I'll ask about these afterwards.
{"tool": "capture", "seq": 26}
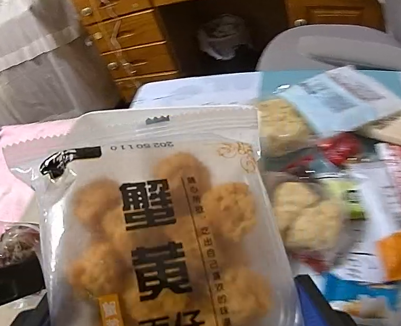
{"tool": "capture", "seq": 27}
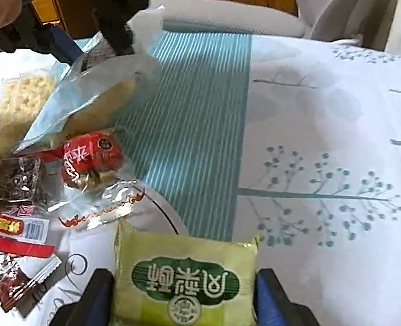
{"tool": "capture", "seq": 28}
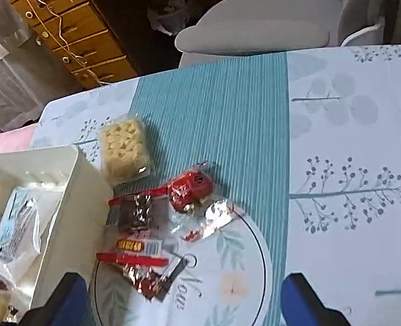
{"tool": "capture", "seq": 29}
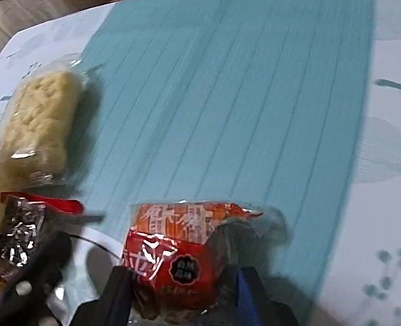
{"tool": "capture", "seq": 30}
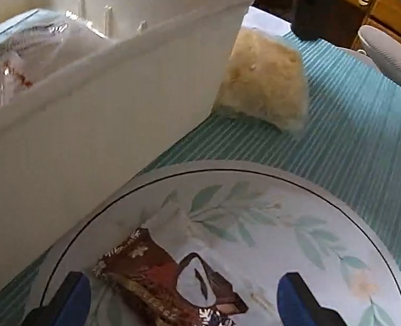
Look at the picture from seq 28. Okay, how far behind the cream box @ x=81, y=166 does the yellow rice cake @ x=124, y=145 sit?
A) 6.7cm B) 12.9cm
A
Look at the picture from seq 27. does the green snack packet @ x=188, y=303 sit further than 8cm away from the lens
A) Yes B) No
A
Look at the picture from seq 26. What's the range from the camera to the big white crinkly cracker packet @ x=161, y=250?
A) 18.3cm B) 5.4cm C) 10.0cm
C
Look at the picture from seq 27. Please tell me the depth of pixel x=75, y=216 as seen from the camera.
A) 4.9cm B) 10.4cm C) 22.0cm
C
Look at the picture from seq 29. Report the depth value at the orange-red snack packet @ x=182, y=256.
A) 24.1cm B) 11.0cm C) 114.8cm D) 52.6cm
B
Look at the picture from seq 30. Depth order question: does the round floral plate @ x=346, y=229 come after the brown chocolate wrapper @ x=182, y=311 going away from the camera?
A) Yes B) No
A
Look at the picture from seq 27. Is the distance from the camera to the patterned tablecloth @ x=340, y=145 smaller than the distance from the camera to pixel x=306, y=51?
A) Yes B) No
A
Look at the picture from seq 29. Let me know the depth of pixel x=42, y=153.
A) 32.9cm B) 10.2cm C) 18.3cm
C
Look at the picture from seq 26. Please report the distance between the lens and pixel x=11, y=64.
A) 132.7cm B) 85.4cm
A
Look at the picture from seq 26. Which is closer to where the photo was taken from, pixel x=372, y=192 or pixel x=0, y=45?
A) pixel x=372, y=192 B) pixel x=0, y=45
A
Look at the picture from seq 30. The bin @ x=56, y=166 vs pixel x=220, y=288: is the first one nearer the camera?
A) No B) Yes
B
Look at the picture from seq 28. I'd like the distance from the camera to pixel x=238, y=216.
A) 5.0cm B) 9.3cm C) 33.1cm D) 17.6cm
C
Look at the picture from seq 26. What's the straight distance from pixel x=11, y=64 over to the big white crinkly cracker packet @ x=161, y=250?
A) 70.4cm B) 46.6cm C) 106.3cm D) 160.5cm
D
